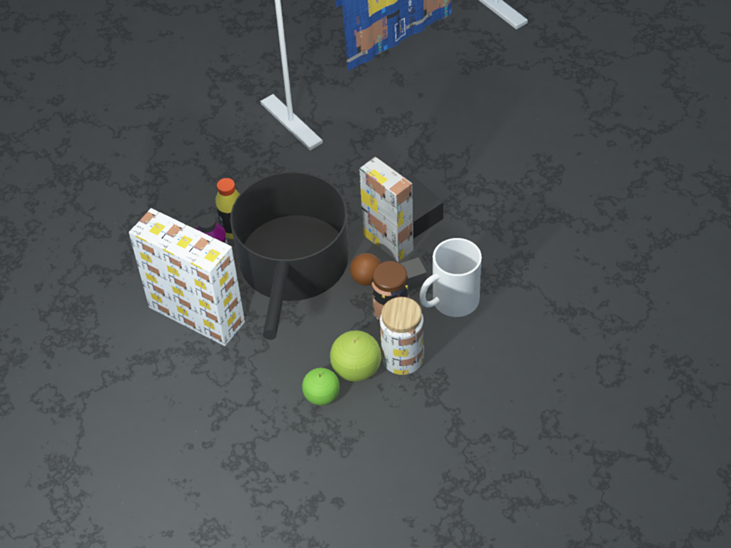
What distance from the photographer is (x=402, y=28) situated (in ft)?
8.77

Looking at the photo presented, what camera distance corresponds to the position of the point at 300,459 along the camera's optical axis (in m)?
2.21

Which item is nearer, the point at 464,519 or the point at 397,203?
the point at 464,519

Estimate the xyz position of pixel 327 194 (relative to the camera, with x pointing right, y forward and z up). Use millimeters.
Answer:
(-67, 2437, 140)

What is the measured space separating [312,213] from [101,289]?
1.305ft

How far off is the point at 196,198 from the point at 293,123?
0.803 ft

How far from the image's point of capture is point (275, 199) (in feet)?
8.12

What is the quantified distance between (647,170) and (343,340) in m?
0.69

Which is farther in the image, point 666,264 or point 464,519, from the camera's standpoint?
point 666,264

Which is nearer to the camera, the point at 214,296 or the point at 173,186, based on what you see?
the point at 214,296

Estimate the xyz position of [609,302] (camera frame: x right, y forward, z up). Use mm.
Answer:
(418, 2373, -49)

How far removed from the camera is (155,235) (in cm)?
223.5

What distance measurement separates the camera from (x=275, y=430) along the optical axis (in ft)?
7.35

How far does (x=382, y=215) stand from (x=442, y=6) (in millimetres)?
544

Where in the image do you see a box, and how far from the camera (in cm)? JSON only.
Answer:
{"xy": [188, 276], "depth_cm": 223.8}

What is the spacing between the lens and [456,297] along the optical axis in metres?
2.32

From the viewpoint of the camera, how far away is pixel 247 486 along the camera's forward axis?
218.0cm

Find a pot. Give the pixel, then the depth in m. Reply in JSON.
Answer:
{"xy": [287, 232], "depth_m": 2.490}

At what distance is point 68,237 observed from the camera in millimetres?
2507
